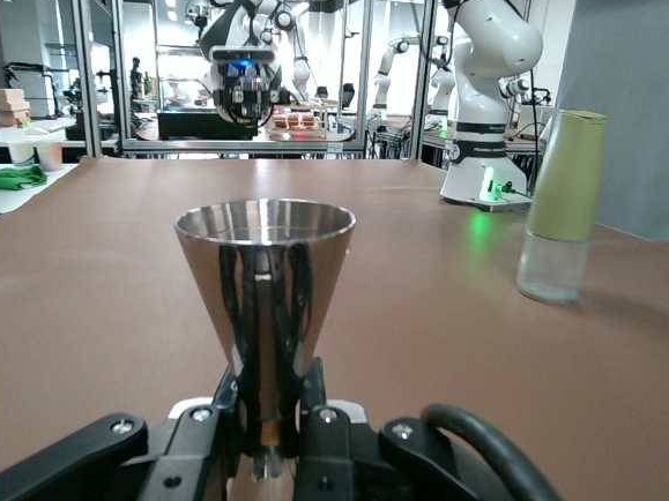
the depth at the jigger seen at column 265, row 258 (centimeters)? 10.4
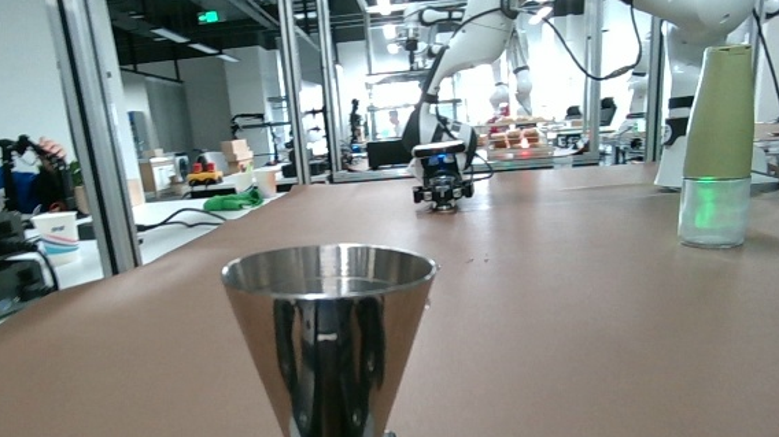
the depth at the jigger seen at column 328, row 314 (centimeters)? 10.3
